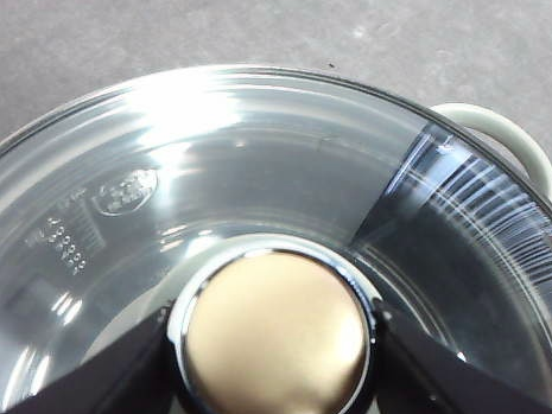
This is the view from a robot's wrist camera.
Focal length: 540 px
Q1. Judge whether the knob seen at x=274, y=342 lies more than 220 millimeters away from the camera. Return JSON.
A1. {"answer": false}

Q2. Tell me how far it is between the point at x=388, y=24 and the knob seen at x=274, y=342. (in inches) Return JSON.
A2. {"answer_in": 14}

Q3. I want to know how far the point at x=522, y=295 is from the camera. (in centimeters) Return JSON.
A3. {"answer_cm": 19}

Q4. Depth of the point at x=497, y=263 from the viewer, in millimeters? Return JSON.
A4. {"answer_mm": 197}

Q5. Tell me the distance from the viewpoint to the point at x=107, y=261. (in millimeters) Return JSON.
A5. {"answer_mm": 198}

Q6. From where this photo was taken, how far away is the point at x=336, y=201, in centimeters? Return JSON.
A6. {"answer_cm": 21}

